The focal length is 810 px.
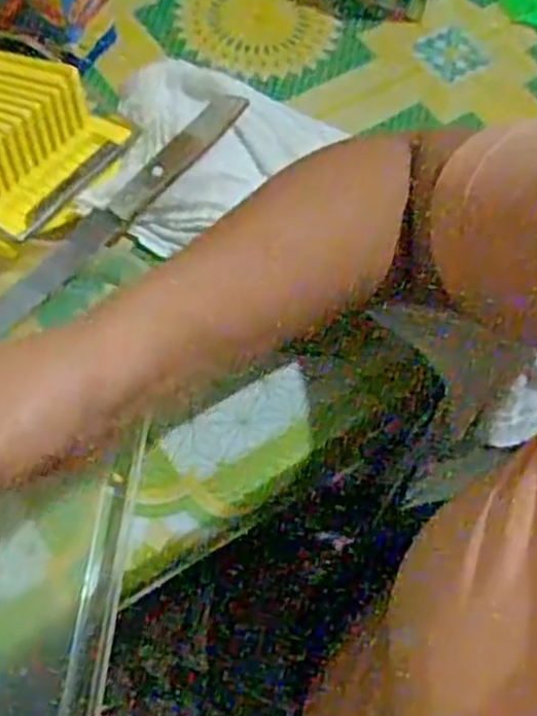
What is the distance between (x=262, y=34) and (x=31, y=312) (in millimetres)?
257

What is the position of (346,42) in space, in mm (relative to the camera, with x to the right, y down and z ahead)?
(53, -216, 564)

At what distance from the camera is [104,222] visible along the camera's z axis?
46.7cm

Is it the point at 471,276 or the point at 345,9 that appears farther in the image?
the point at 345,9

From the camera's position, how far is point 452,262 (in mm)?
406

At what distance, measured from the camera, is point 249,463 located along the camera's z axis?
16.75 inches

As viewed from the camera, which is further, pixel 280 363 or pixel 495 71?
pixel 495 71

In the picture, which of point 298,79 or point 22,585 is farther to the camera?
point 298,79

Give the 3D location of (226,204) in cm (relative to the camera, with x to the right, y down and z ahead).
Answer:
(-2.4, -8.8, 47.2)

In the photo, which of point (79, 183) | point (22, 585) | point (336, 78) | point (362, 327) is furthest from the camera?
point (336, 78)

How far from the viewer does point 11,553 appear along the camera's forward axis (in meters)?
0.39

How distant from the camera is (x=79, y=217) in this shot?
46.2cm

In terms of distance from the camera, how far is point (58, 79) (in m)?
0.47

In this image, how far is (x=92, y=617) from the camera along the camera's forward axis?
1.252 ft

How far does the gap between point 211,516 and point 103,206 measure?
18.7 centimetres

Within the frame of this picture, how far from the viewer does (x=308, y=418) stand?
1.426 feet

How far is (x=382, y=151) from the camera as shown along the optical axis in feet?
1.33

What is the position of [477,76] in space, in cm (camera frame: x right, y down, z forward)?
(14.4, -19.3, 56.2)

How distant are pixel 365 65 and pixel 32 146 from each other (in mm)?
237

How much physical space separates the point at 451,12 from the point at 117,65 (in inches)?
9.33

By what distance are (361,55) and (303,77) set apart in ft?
0.14

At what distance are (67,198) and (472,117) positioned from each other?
0.894 feet

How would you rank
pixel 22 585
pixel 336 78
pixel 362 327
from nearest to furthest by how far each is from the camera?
pixel 22 585
pixel 362 327
pixel 336 78
